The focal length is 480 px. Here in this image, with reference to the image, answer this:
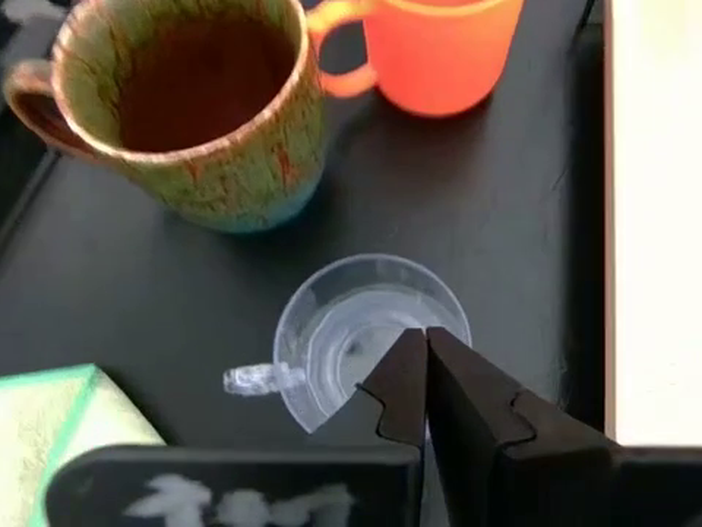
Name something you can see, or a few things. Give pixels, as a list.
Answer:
- glass cup (367, 335)

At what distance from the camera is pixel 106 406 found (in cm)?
24.2

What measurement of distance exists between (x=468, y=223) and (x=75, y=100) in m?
0.195

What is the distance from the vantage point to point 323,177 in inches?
11.26

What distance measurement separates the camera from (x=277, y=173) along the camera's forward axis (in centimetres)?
19.9

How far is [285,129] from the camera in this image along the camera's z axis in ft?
0.601

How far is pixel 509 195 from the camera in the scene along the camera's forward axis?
0.269m

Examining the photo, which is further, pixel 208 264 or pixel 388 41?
pixel 208 264

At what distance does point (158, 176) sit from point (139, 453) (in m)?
0.162

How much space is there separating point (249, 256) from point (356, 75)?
122mm

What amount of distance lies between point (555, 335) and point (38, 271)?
0.972ft

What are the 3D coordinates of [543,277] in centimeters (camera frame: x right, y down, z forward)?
(10.5, 0.8, 25.2)

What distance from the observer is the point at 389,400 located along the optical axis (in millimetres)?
69

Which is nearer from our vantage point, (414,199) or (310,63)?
(310,63)

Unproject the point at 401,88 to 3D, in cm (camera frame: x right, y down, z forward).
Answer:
(2.9, -9.9, 26.7)

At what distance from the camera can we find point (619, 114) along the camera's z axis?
0.231 metres

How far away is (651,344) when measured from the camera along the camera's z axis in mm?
199

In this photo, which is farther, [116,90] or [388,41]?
[388,41]
